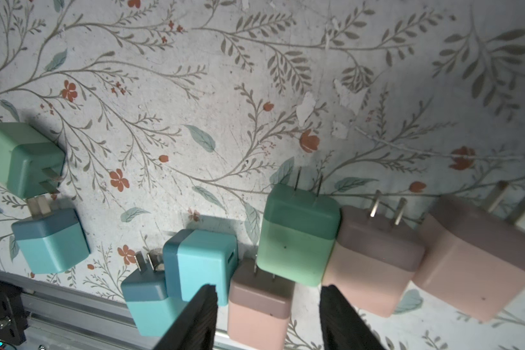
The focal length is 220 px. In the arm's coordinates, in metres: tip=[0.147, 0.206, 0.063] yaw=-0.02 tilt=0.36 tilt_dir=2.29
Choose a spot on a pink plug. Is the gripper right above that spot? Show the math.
Pink plug: at (259, 304)
Spot straight below the gripper: (286, 256)
Error right in the image ≈ -0.017 m
Error up in the image ≈ -0.033 m
Image right, in the arm's axes = (cos(yaw), sin(yaw)) = (cos(-0.02), sin(-0.02)) = (1.000, -0.020)
Image up, in the arm's axes = (-sin(yaw), cos(yaw)) = (0.020, 1.000)
Move = error right × image right + error up × image up = -0.017 × (1.000, -0.020) + (-0.033) × (0.020, 1.000) = (-0.018, -0.033) m
New position = tip + move = (0.147, 0.206) + (-0.018, -0.033) = (0.129, 0.173) m
Distance to move = √((-0.018)² + (-0.033)²) = 0.038 m
Lined up (within 0.02 m)? 0.038 ≥ 0.02, so no
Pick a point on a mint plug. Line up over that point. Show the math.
Mint plug: at (297, 238)
Spot straight below the gripper: (286, 256)
Error right in the image ≈ 0.006 m
Error up in the image ≈ 0.011 m
Image right, in the arm's axes = (cos(yaw), sin(yaw)) = (cos(-0.02), sin(-0.02)) = (1.000, -0.020)
Image up, in the arm's axes = (-sin(yaw), cos(yaw)) = (0.020, 1.000)
Move = error right × image right + error up × image up = 0.006 × (1.000, -0.020) + 0.011 × (0.020, 1.000) = (0.006, 0.011) m
New position = tip + move = (0.147, 0.206) + (0.006, 0.011) = (0.153, 0.217) m
Distance to move = √(0.006² + 0.011²) = 0.013 m
Lined up to begin with (within 0.02 m)? 0.013 < 0.02, so yes
